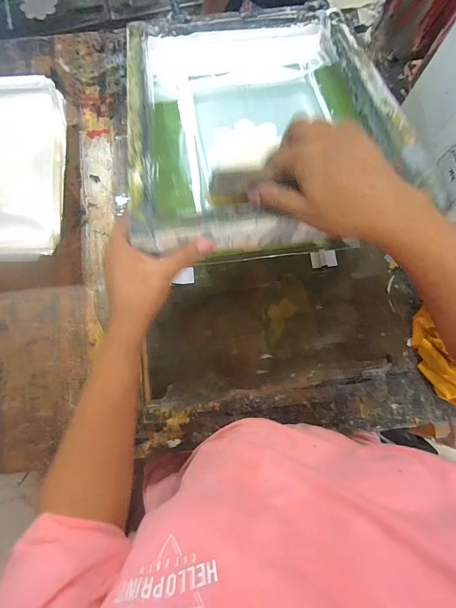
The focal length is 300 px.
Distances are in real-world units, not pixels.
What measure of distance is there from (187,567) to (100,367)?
0.184 metres

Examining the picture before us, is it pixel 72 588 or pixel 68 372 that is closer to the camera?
pixel 72 588

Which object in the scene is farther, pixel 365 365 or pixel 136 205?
pixel 365 365

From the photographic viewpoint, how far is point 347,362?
1.520ft

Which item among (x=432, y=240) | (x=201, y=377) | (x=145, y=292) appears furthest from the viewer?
(x=201, y=377)

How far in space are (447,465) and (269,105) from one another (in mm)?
495

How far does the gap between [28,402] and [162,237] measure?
341mm

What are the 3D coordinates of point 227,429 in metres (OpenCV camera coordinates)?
(-0.001, 0.183, 0.432)

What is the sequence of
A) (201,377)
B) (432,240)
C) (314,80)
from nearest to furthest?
1. (432,240)
2. (314,80)
3. (201,377)

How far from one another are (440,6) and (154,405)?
29.03 inches

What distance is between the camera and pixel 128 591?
0.195 metres

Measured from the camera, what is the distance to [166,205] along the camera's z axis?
1.285 ft

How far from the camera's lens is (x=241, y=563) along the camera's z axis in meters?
0.198

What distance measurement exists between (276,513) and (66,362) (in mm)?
369

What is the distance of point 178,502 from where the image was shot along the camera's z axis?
0.868 feet

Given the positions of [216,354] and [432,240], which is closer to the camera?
[432,240]

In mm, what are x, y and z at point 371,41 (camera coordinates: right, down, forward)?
(255, -467, 567)

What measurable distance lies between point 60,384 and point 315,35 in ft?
2.348

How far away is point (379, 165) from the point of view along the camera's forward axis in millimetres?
259

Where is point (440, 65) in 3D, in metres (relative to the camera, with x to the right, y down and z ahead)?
(0.260, -0.290, 0.390)

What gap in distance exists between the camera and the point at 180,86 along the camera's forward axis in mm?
504

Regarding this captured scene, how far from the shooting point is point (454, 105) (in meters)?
0.375

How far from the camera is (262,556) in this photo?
201 mm
